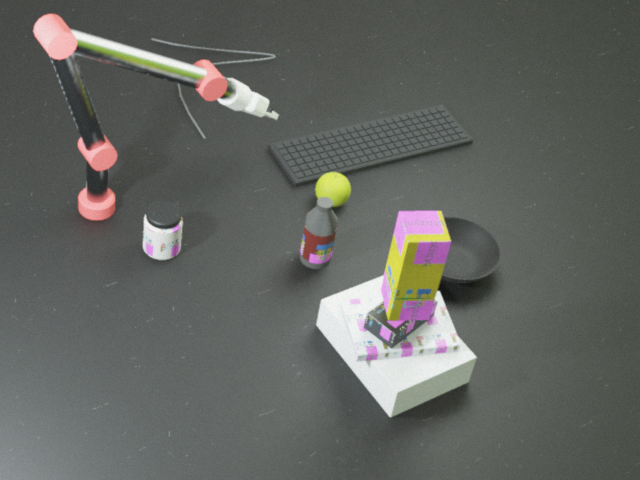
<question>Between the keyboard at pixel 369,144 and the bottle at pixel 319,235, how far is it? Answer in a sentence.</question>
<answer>The real-world distance between the bottle at pixel 319,235 and the keyboard at pixel 369,144 is approximately 0.39 m.</answer>
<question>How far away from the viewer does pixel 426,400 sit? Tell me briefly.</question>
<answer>The range from the camera to pixel 426,400 is 2.25 m.</answer>
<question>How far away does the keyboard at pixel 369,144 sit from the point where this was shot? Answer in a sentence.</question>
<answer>Seen from the camera, the keyboard at pixel 369,144 lies at a depth of 2.71 m.</answer>
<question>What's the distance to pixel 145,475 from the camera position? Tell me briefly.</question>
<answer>The camera is separated from pixel 145,475 by 2.06 m.</answer>
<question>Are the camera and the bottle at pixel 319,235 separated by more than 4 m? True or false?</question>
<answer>False.</answer>
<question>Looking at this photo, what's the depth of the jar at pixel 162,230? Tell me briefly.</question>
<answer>The depth of the jar at pixel 162,230 is 2.36 m.</answer>
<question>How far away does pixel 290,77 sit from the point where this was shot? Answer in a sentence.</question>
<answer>In this image, the depth of pixel 290,77 is roughly 2.87 m.</answer>
